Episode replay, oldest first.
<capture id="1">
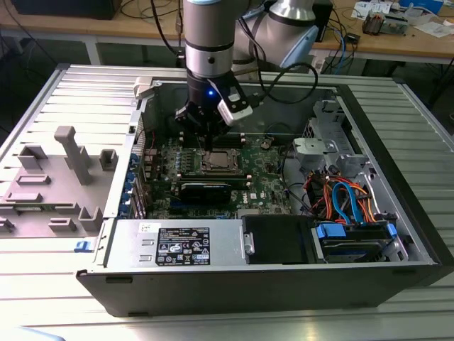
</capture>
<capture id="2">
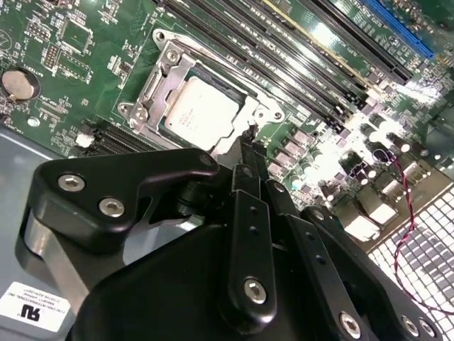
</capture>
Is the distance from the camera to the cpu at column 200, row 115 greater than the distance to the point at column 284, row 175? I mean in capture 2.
no

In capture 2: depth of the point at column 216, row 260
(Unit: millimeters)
around 76 millimetres

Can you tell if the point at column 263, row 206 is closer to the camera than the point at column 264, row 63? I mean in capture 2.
yes

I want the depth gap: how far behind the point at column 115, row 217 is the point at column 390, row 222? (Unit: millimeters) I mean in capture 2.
around 142 millimetres

